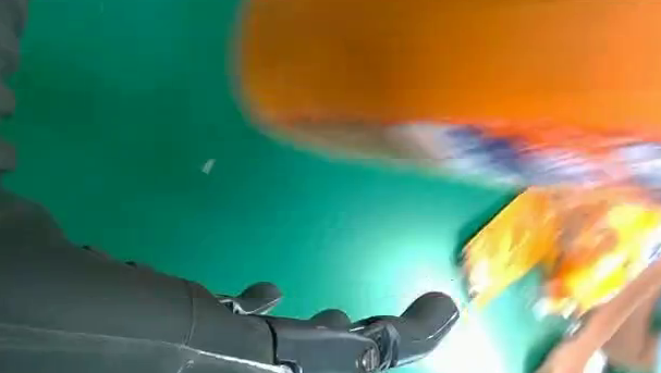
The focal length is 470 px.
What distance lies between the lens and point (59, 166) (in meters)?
0.214

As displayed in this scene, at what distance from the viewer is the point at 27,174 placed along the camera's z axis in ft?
0.684

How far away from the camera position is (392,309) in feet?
1.393

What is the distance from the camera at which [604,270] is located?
0.503 metres

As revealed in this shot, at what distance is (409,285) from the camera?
42.2 cm

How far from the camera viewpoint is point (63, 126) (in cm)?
20.8
